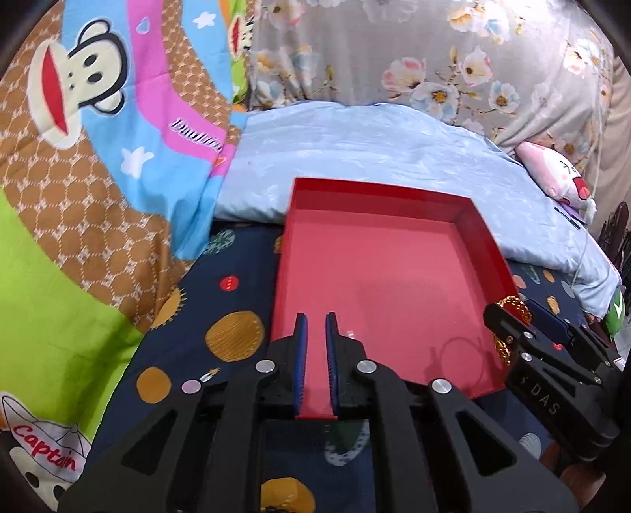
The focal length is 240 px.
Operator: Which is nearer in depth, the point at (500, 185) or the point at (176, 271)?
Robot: the point at (176, 271)
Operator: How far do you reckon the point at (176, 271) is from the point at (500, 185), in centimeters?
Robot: 77.2 cm
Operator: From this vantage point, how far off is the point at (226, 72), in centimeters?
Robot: 46.5 cm
